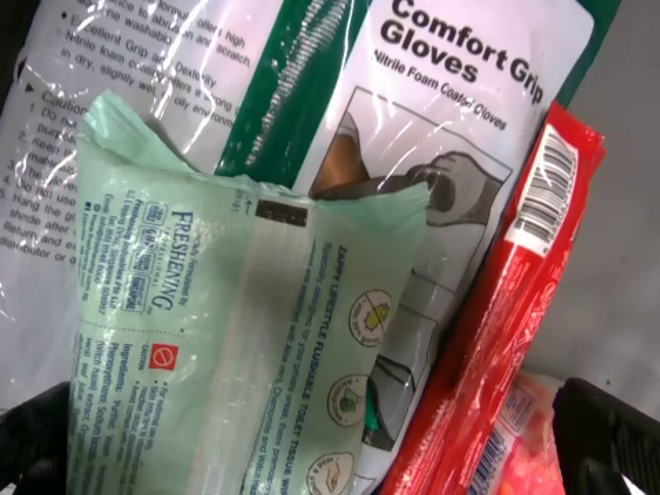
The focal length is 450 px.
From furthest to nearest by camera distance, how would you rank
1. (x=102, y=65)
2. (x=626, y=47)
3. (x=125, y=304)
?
1. (x=626, y=47)
2. (x=102, y=65)
3. (x=125, y=304)

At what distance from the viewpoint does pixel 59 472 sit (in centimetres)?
7.9

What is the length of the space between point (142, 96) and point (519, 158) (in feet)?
0.323

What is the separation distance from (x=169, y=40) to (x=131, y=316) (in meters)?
0.070

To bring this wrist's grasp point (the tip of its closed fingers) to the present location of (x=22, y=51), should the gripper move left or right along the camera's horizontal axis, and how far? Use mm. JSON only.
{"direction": "left", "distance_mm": 72}

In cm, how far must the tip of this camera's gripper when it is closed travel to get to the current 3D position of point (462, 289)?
5.3

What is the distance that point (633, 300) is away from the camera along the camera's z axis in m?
0.143

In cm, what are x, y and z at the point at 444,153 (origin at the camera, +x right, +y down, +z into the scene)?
(3.0, -2.5, 11.9)

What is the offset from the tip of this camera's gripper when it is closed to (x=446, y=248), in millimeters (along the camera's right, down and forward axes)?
(34, -34, 26)

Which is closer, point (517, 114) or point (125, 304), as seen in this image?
point (125, 304)

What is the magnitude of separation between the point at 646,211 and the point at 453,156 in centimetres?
7.1

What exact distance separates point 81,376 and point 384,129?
88 millimetres

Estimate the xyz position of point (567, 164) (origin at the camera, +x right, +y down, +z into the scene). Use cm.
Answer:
(6.1, -2.1, 11.5)

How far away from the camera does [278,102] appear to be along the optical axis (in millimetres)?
114

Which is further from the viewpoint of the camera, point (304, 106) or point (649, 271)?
point (649, 271)

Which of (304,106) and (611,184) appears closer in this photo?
(304,106)

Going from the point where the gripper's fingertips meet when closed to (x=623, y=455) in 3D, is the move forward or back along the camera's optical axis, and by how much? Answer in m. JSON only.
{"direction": "back", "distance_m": 0.025}

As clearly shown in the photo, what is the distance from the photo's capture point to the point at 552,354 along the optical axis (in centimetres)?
14.3

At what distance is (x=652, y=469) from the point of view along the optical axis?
0.065m

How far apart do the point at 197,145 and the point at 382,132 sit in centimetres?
4.8

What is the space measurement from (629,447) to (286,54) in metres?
0.107

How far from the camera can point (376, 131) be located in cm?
11.7

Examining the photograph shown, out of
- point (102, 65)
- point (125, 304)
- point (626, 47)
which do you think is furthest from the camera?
point (626, 47)

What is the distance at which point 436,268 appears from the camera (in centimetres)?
12.2

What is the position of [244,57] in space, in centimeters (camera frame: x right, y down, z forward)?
(-2.1, -4.8, 11.1)

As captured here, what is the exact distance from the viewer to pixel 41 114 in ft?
0.356

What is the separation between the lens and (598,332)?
14.4 cm
